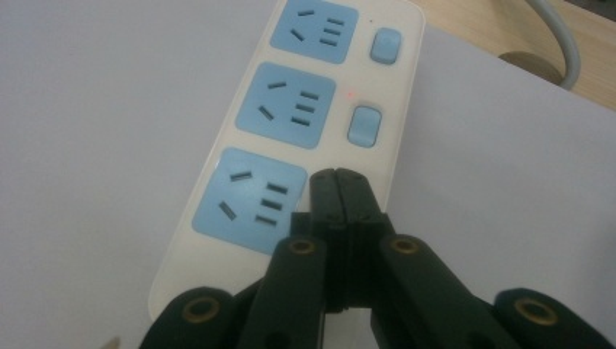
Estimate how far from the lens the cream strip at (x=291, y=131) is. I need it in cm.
12.6 cm

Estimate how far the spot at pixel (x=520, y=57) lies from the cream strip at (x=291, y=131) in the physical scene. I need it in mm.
183 mm

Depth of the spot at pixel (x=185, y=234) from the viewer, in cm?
11.2 cm

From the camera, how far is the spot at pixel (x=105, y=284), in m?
0.132 m

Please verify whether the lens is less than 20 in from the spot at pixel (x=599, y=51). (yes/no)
yes

